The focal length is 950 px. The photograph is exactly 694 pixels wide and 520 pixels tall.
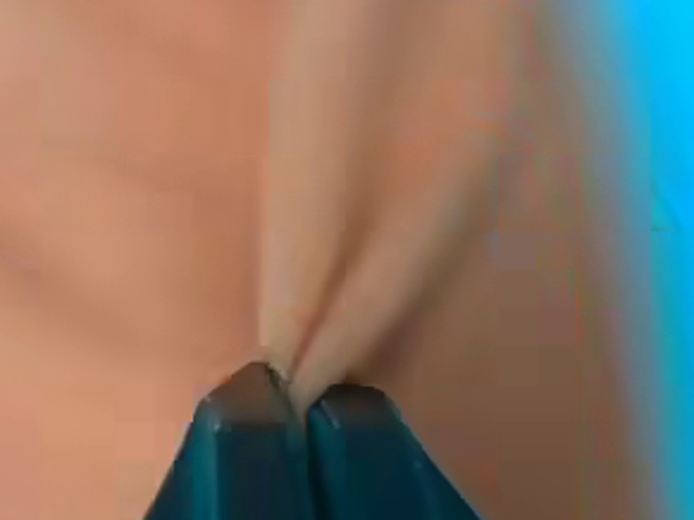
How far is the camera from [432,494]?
2.85 inches

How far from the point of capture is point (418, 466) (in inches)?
2.94

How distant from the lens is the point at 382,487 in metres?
0.072

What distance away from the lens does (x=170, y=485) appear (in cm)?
7.3

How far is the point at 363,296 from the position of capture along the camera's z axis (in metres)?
0.095

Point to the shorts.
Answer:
(101,225)

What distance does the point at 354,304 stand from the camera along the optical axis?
9.4cm

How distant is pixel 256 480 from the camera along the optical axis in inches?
2.79
